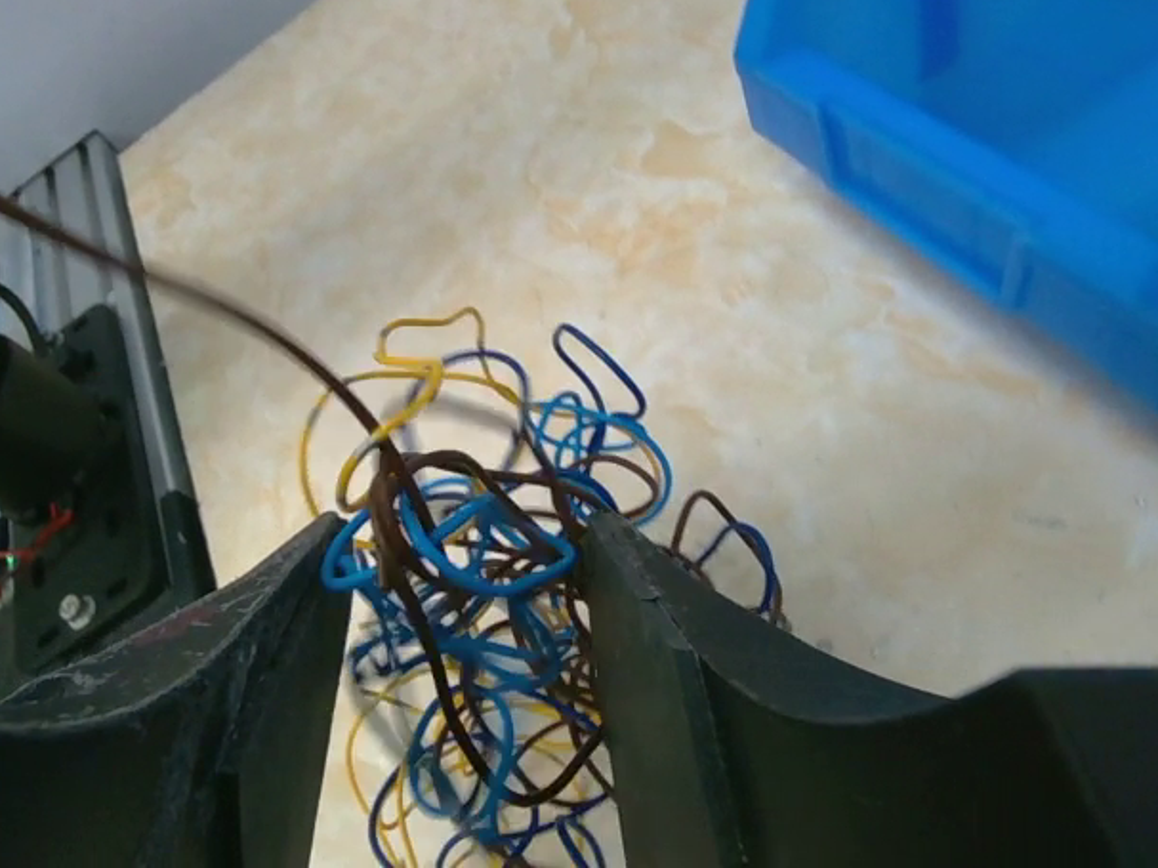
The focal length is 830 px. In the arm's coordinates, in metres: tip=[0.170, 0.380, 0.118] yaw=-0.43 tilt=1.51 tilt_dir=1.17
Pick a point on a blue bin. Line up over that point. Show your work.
Blue bin: at (1042, 103)
Where the gripper would land: (636, 699)
Error right in the image ≈ 0.157 m
Error up in the image ≈ 0.163 m
Image right, in the arm's axes = (cos(yaw), sin(yaw)) = (cos(-0.43), sin(-0.43)) = (0.909, -0.417)
Image up, in the arm's axes = (-sin(yaw), cos(yaw)) = (0.417, 0.909)
Move = error right · image right + error up · image up = 0.157 · (0.909, -0.417) + 0.163 · (0.417, 0.909) = (0.211, 0.083) m
New position = tip + move = (0.170, 0.380) + (0.211, 0.083) = (0.381, 0.463) m
Length of the move = √(0.211² + 0.083²) = 0.227 m
Already lined up (within 0.02 m)? 0.227 ≥ 0.02, so no
